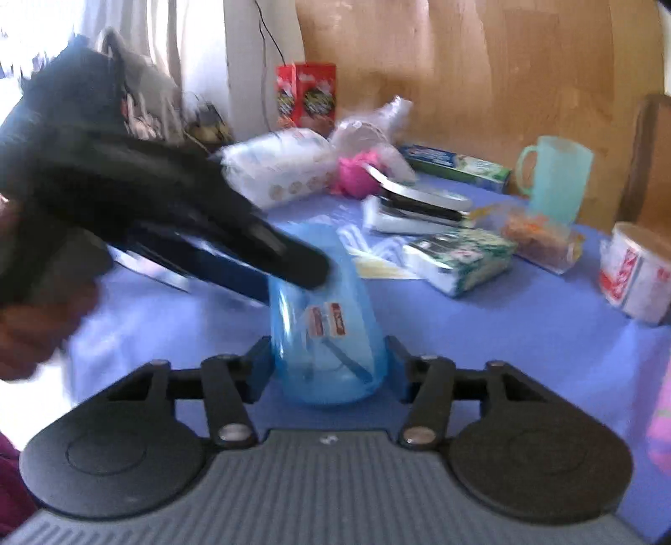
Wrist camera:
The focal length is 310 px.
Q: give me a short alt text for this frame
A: A gripper over a blue-covered table scattered with packets, a mug and other household items.
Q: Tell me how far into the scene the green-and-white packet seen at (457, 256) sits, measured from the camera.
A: Roughly 20.0 centimetres from the viewpoint.
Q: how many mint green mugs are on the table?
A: There is one mint green mug.
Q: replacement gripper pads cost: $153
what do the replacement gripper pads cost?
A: $153
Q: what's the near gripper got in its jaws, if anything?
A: It has a translucent light blue plastic item with a small red and white label between its jaws.
